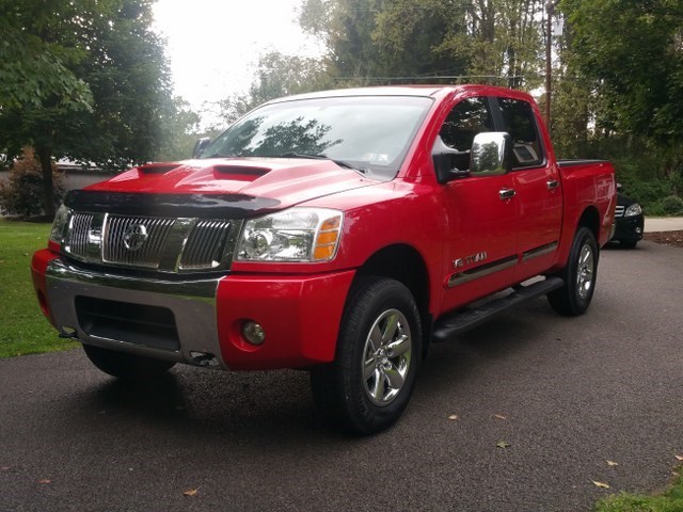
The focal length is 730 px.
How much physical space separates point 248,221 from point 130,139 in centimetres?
2867

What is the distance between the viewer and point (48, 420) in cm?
419

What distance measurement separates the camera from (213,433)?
3994 mm

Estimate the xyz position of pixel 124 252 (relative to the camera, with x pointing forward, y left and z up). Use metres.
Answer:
(3.78, 1.13, 0.02)

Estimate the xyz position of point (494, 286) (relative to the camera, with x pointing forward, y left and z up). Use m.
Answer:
(5.25, -1.11, -0.22)

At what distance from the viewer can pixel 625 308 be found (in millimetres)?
7594

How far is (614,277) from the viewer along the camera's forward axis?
9.98 meters

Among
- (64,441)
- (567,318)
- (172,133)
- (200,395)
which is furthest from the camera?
(172,133)

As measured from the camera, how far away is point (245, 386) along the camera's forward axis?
4867 millimetres

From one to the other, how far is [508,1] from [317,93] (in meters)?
28.8

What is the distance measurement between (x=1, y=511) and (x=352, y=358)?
171cm

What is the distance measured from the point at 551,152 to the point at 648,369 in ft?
6.71

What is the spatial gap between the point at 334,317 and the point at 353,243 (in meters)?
0.39

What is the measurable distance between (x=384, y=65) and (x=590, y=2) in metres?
23.0

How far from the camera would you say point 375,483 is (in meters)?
3.36

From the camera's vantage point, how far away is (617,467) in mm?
3533

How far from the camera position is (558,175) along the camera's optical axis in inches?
243

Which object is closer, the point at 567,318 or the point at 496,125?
the point at 496,125

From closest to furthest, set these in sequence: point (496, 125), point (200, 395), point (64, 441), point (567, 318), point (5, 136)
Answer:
point (64, 441) → point (200, 395) → point (496, 125) → point (567, 318) → point (5, 136)

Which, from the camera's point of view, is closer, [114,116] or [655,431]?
[655,431]

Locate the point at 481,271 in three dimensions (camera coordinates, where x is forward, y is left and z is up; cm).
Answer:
(496, -96, -11)

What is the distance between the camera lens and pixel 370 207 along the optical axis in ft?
12.5
